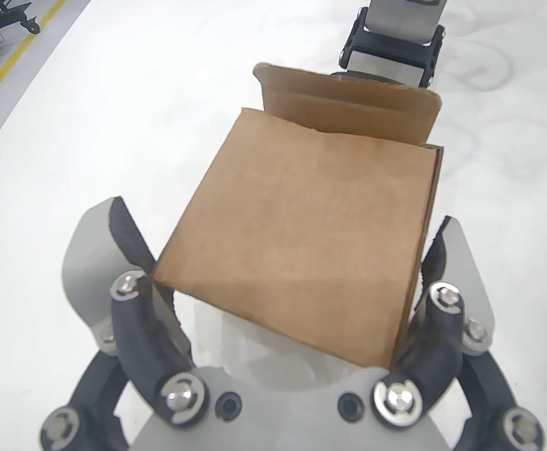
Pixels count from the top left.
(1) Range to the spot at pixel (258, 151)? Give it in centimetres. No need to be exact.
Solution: 11 cm
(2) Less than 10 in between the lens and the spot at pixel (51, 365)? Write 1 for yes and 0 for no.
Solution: 1
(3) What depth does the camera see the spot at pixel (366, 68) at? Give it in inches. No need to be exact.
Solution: 6 in
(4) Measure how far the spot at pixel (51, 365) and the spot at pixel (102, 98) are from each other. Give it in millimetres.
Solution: 238 mm
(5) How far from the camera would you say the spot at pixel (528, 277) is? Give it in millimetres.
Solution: 150 mm
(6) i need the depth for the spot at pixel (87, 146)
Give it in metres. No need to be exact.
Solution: 0.25 m
